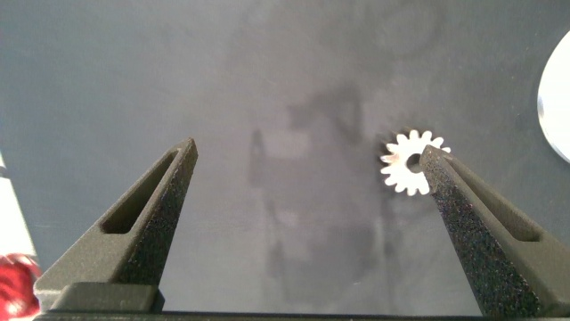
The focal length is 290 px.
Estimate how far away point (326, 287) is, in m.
0.282
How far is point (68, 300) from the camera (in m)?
0.058
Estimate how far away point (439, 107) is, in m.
0.234
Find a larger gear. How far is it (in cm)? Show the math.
Position in the image: (411, 181)
Edges: (395, 191), (427, 131)
Size in the image = sqrt((427 - 395)^2 + (191 - 131)^2) = 68 px
Real size ≈ 5.4 cm
Distance from the camera = focal length * real size / size in the image = 290 * 5.4 / 68 = 23.0 cm
